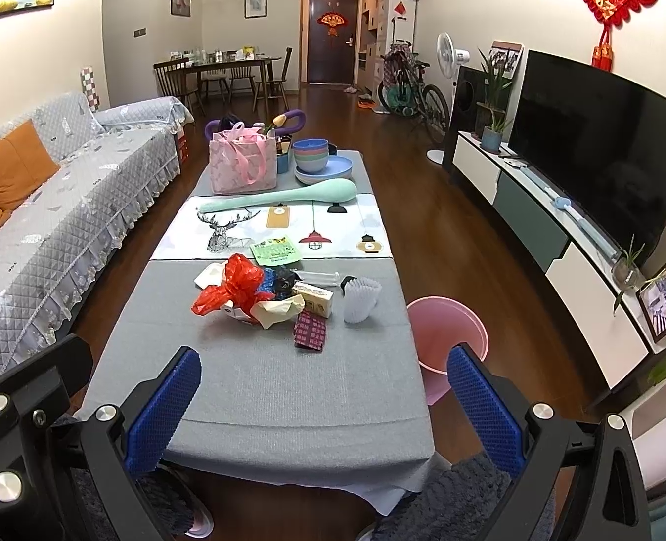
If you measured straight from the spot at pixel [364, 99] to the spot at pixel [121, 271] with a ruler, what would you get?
4139 millimetres
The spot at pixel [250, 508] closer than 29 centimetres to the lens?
nope
